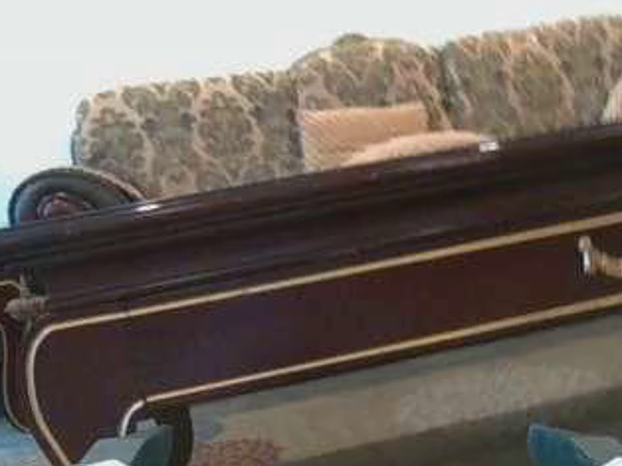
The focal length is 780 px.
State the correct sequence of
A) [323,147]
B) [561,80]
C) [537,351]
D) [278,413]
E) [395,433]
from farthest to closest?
[561,80], [323,147], [537,351], [278,413], [395,433]

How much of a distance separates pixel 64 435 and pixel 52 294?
146mm

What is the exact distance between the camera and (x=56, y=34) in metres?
2.85

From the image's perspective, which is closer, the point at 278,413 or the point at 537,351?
the point at 278,413

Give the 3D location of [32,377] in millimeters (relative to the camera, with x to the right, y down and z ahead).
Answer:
(-279, 145, 775)

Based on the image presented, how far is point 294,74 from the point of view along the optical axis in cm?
276.8

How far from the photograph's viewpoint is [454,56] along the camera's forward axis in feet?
9.20

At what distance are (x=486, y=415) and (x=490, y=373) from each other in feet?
1.00

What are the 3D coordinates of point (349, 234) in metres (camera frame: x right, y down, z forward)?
(0.041, 0.003, 0.826)

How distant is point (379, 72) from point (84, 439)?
215.4 cm

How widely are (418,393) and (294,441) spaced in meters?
0.34

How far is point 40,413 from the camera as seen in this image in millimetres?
783

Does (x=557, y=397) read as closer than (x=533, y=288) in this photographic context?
No

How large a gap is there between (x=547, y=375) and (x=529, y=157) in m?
1.03

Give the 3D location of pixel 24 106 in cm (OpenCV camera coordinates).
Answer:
(-103.4, -45.7, 282.9)

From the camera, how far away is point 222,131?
2.63 metres

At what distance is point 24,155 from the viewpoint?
2826 millimetres

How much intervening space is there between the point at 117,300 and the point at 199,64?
2.25 metres

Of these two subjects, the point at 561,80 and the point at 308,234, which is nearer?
the point at 308,234

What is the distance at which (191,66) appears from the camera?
292.2cm

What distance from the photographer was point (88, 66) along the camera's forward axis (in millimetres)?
2864

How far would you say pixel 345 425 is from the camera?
1650mm

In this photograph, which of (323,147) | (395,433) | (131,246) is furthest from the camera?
(323,147)
